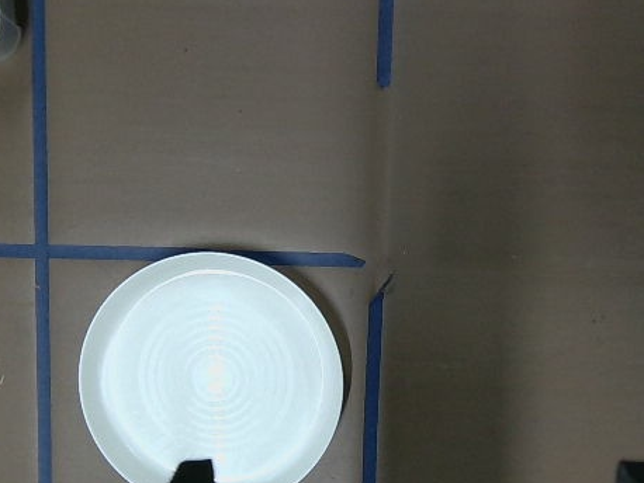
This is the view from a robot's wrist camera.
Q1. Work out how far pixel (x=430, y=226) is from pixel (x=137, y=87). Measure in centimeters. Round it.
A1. 22

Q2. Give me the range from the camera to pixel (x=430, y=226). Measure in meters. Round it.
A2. 0.44

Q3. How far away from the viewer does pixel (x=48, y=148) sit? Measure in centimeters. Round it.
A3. 46

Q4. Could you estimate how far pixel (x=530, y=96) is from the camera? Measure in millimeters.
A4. 435

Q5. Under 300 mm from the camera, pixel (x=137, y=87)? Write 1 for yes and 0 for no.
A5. 0

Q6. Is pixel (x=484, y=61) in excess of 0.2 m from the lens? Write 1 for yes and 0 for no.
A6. 1

